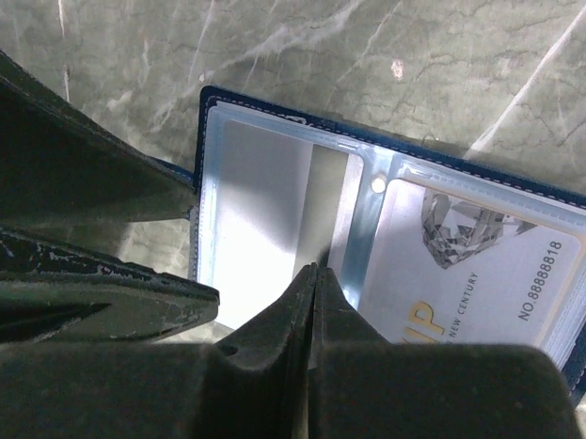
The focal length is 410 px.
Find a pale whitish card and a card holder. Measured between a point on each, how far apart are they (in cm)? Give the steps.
Pale whitish card: pixel (473, 287), depth ≈ 12.2 cm
Card holder: pixel (476, 256), depth ≈ 11.9 cm
Offset in the image plane ≈ 0.9 cm
Depth offset = 12.2 - 11.9 = 0.3 cm
Distance = sqrt(offset in the image plane^2 + depth offset^2) = sqrt(0.9^2 + 0.3^2) = 0.9 cm
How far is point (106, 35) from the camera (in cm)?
17.5
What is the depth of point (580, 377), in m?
0.126
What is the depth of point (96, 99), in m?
0.190
